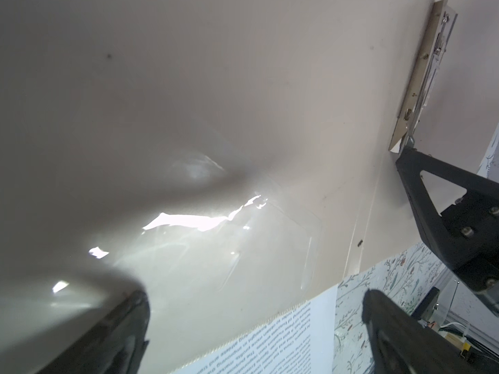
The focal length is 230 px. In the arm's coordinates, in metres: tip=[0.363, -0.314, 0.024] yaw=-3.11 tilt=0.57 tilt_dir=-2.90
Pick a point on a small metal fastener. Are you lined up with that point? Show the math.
Small metal fastener: pixel (496, 210)
Where the gripper would land: (231, 266)
Offset right in the image ≈ 0.167 m
Offset up in the image ≈ 0.006 m
Image right, in the arm's axes = (cos(yaw), sin(yaw)) = (cos(-3.11), sin(-3.11)) = (-1.000, -0.032)
Image up, in the arm's axes = (-sin(yaw), cos(yaw)) = (0.032, -1.000)
Move = offset right · image right + offset up · image up = 0.167 · (-1.000, -0.032) + 0.006 · (0.032, -1.000) = (-0.167, -0.011) m
New position = tip + move = (0.363, -0.314) + (-0.167, -0.011) = (0.196, -0.325) m
Distance to move = √((-0.167)² + (-0.011)²) = 0.167 m
Lined up (within 0.02 m)? 0.167 ≥ 0.02, so no
